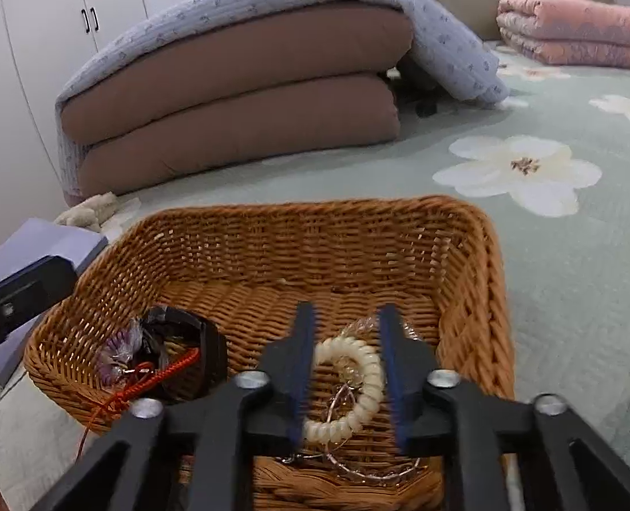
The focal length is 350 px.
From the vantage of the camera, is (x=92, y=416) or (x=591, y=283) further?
(x=591, y=283)

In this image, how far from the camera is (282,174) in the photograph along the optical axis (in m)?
0.461

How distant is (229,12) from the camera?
1.334 ft

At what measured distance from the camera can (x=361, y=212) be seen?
223mm

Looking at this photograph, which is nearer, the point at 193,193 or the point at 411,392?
the point at 411,392

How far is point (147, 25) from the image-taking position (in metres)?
0.421

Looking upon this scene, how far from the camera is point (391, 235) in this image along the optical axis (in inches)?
8.75

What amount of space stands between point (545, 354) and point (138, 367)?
233mm

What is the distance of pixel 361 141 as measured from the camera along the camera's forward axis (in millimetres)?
473

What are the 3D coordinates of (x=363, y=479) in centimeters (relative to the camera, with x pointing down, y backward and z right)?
(10.9, -14.4, 2.0)

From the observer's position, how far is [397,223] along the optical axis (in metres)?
0.218

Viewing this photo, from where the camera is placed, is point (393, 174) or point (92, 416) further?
point (393, 174)

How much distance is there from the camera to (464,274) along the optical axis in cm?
17.6

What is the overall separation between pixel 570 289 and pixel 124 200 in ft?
2.091

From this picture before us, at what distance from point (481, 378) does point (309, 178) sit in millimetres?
357

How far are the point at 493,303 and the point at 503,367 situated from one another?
0.033 m

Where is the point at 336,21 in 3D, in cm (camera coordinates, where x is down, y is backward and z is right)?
(-31.6, -40.1, 2.2)
